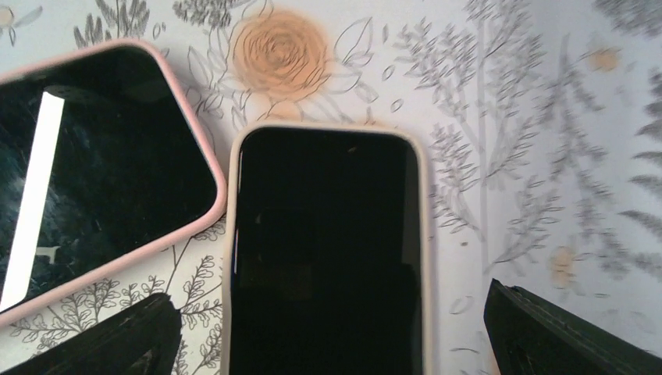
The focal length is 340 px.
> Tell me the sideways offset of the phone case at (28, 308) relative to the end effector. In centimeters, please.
left by 9.8 centimeters
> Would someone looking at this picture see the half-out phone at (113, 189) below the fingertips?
no
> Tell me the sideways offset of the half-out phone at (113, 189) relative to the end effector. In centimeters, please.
left by 7.8 centimeters
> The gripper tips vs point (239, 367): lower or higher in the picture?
higher
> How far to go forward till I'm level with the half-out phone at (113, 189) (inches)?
roughly 1.1 inches
